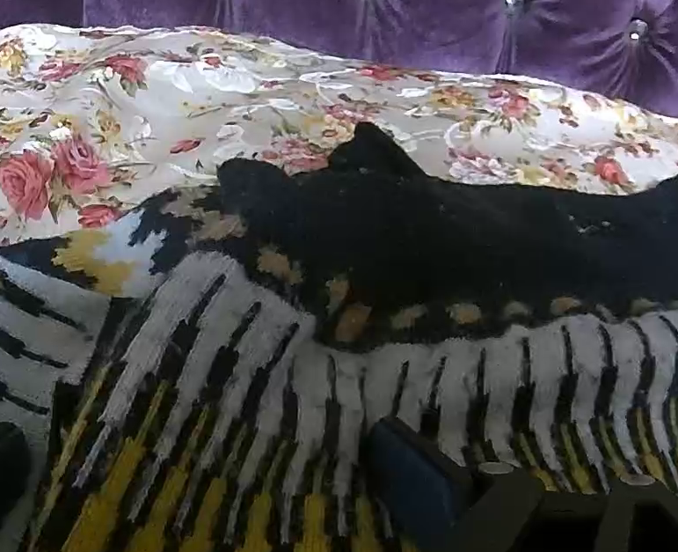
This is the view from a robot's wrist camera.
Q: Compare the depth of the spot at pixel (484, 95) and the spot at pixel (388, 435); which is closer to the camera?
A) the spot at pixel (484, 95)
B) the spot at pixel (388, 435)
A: B
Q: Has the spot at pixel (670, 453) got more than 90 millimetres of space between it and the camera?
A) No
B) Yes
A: B
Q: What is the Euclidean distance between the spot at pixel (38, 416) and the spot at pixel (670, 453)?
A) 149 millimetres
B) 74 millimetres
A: A
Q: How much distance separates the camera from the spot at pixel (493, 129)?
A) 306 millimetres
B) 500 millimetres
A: A
